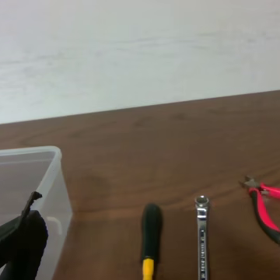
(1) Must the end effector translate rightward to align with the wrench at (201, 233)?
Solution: yes
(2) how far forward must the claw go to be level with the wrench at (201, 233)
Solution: about 15.0 centimeters
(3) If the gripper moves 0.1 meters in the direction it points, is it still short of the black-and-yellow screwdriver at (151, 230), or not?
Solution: yes
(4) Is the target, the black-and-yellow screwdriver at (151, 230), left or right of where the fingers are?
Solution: left
